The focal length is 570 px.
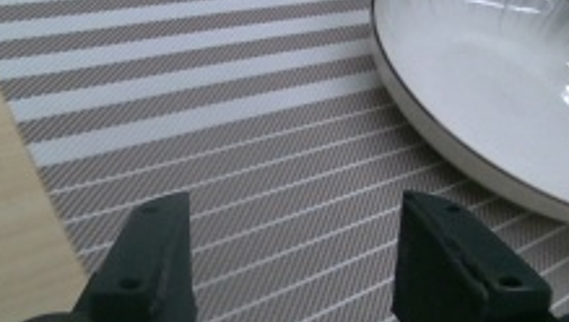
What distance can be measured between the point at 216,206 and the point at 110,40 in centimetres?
9.6

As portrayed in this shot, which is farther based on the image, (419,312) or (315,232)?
(315,232)

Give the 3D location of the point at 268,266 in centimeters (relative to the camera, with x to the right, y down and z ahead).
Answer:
(-0.6, 3.7, 19.8)

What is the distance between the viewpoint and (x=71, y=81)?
22.4 cm

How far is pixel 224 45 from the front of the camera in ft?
0.89

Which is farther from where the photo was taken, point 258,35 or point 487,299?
point 258,35

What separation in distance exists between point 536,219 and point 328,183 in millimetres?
101

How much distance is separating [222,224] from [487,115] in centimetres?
15.8

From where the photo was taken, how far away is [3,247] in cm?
16.9

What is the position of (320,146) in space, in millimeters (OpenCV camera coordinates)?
(15, -6, 247)

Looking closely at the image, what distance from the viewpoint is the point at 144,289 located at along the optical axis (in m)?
0.07

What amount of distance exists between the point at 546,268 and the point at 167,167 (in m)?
0.16

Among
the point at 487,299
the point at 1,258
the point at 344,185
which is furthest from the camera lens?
the point at 344,185

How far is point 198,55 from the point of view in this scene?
0.26 meters

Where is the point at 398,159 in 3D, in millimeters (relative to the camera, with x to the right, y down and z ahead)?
(51, 0, 258)

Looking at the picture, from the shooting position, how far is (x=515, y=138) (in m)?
0.28

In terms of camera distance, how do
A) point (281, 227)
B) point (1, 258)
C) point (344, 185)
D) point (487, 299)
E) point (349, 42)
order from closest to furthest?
point (487, 299)
point (1, 258)
point (281, 227)
point (344, 185)
point (349, 42)

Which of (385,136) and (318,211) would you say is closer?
(318,211)

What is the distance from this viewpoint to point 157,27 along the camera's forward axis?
26.3cm

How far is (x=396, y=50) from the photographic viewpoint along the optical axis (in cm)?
29.4

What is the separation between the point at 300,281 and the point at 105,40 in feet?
0.45

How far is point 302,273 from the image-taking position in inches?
7.89

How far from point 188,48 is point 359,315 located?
14.3 centimetres
